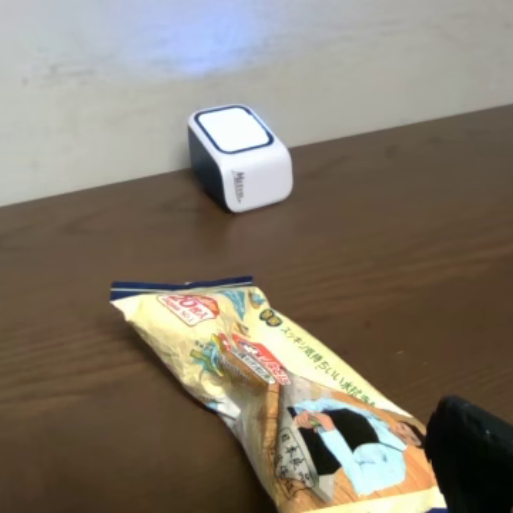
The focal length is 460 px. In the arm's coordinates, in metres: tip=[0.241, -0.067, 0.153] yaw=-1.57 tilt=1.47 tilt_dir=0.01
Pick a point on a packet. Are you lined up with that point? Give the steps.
Packet: pixel (332, 441)
Spot straight below the gripper: below the image
Error right in the image: about 0.051 m
Error up in the image: about 0.067 m
Image right, in the arm's axes = (cos(yaw), sin(yaw)) = (cos(-1.57), sin(-1.57)) = (0.001, -1.000)
Image up, in the arm's axes = (-sin(yaw), cos(yaw)) = (1.000, 0.001)
Move = error right * image right + error up * image up = 0.051 * (0.001, -1.000) + 0.067 * (1.000, 0.001) = (0.067, -0.051) m
Goal = tip + move = (0.241, -0.067) + (0.067, -0.051) = (0.308, -0.118) m
Distance to move = sqrt(0.067^2 + (-0.051)^2) = 0.084 m
Lined up (within 0.02 m)? 0.084 >= 0.02, so no
